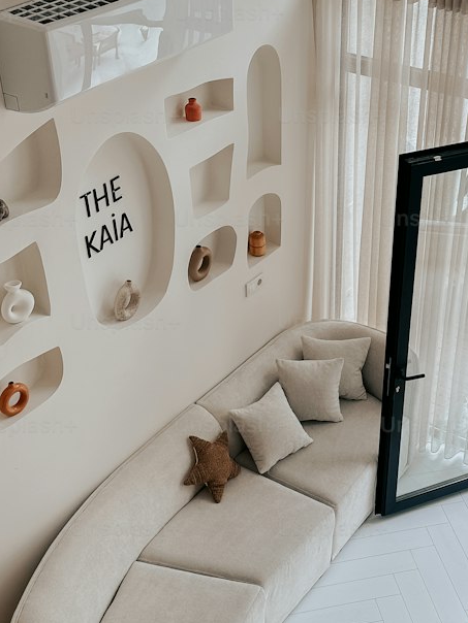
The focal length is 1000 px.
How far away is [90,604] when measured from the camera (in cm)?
413

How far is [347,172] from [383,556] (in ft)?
6.68

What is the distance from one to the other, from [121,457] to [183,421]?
367mm

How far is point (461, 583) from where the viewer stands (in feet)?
15.8

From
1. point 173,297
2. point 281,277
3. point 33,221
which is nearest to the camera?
point 33,221

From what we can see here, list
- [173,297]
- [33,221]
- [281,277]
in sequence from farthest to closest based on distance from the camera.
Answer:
[281,277]
[173,297]
[33,221]

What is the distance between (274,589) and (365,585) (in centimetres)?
63

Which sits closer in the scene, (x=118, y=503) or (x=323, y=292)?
(x=118, y=503)

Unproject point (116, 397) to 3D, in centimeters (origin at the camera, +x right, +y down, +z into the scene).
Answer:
(-52, 39, 456)

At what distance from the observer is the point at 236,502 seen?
15.6 ft

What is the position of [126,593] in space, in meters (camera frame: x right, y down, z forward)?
(-0.46, 1.21, 4.31)

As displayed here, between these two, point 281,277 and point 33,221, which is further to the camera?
point 281,277

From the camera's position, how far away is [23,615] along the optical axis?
12.9 ft

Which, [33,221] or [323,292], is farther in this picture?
[323,292]

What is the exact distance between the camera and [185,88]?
4.45m

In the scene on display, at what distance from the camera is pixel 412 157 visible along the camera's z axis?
429 centimetres

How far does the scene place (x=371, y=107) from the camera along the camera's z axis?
202 inches

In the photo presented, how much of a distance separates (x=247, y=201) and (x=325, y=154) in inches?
23.4

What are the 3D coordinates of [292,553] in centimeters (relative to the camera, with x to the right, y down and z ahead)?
(27, 109, 447)

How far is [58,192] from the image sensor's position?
12.9 ft

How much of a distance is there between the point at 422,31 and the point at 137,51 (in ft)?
5.83

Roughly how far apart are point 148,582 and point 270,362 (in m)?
1.46

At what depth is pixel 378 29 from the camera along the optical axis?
4.91m
